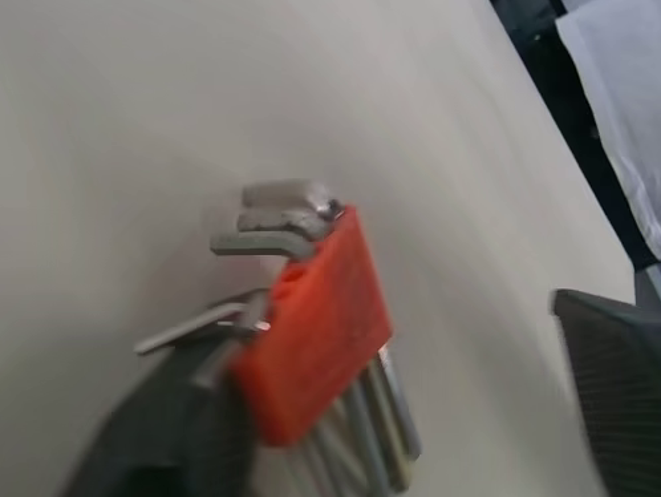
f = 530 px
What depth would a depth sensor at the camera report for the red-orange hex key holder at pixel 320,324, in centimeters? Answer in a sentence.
It's 8.9 cm away.

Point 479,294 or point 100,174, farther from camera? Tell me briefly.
Looks like point 479,294.

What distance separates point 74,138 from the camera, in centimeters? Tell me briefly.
About 9.6 cm from the camera.

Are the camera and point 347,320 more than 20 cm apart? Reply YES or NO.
NO

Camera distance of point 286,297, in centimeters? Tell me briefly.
Close to 8.3 cm.

